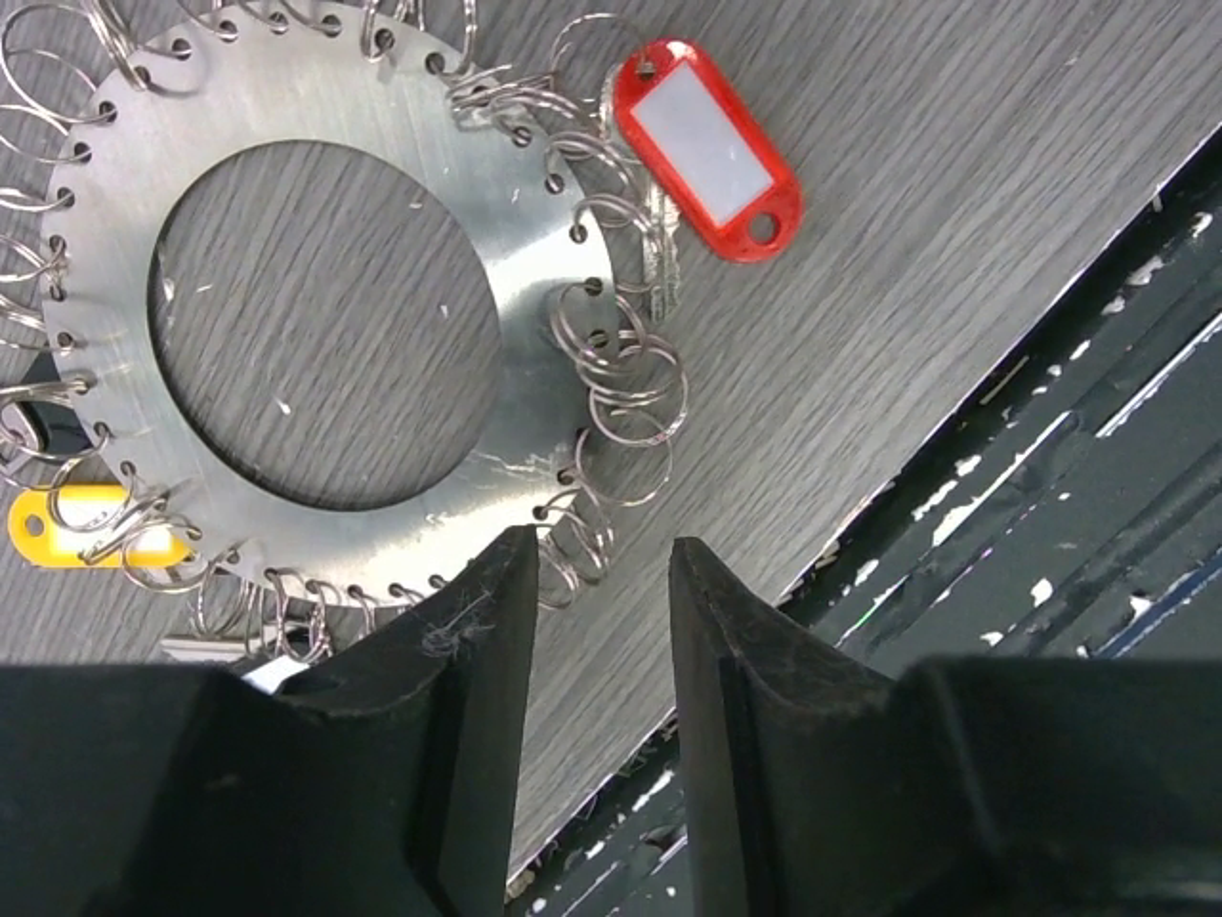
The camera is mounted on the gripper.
A ruler laid along the red tag would read about 5 cm.
The red tag is roughly 2 cm across.
From the yellow-tagged key at (48, 545) to the red tag at (680, 113) it is 19 cm.
Of the two, the red tag and the yellow-tagged key, the one nearest the camera is the red tag.
